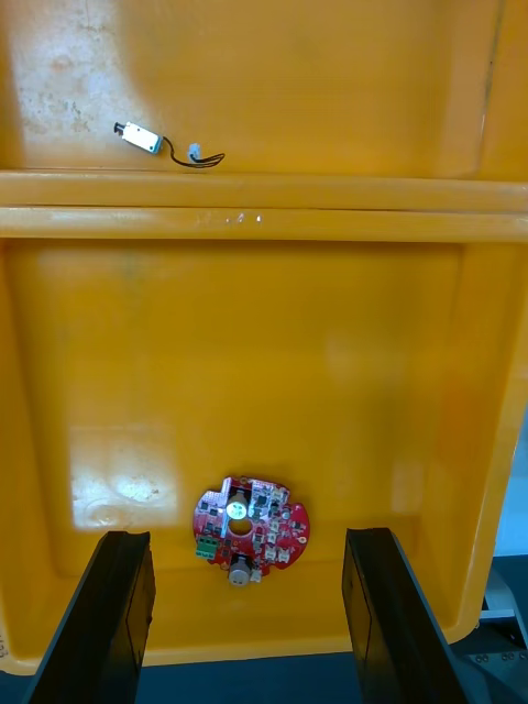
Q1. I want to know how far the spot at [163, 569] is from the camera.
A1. 13.9 in

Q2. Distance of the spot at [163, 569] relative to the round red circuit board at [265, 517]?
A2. 4.0 in

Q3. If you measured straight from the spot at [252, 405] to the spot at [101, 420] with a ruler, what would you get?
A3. 4.3 in

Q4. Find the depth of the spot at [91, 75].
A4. 9.6 in

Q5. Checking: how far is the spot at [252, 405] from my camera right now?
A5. 12.4 in

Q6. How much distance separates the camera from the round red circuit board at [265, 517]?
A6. 13.0 in

